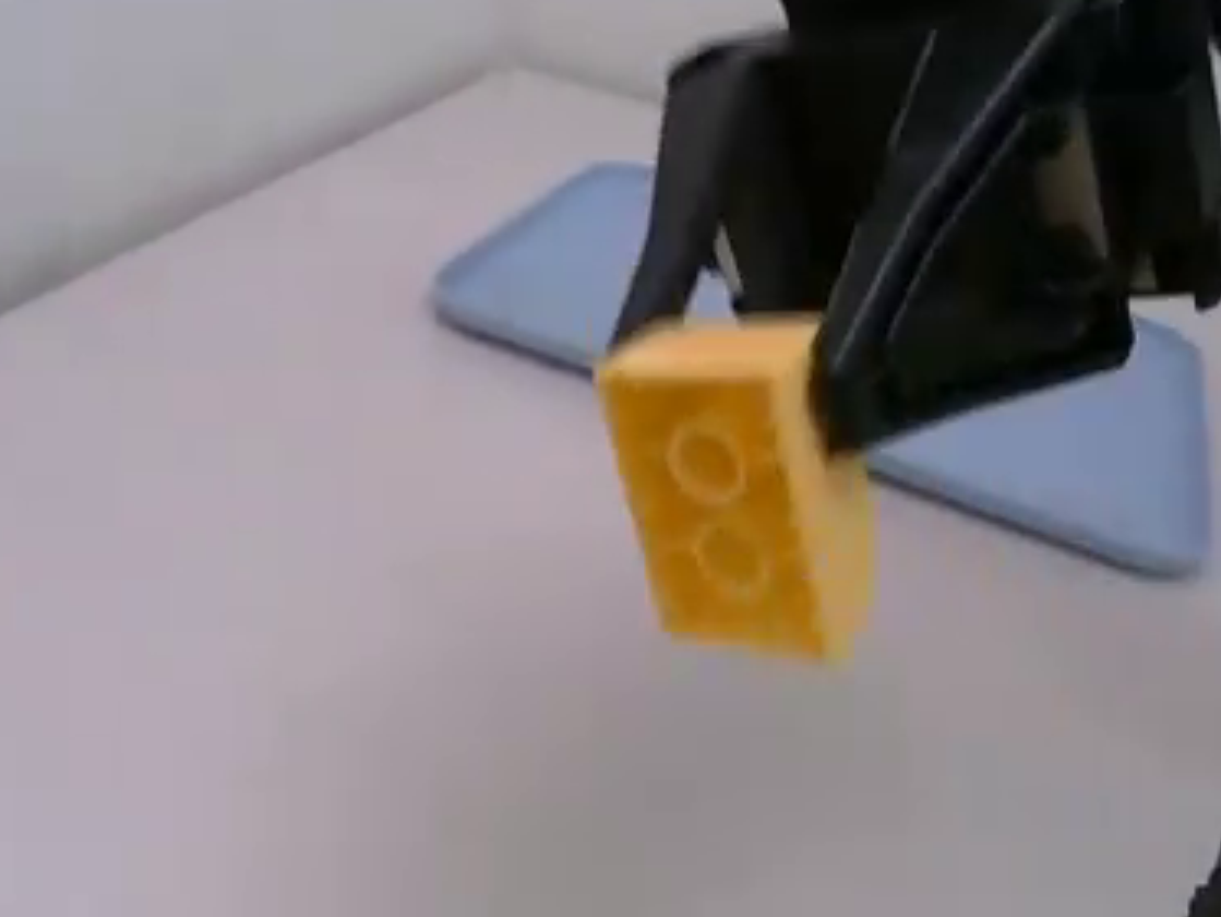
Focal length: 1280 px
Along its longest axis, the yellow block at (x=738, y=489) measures 2 inches.
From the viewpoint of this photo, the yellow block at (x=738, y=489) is 7 inches away.
